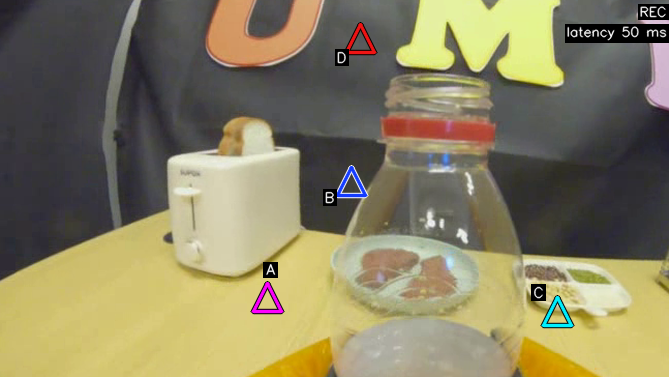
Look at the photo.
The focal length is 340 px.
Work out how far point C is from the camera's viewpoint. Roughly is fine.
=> 12 inches
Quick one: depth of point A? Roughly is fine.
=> 14 inches
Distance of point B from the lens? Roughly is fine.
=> 26 inches
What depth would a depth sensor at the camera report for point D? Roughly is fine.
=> 25 inches
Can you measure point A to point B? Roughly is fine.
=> 14 inches
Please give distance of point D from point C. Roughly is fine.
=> 25 inches
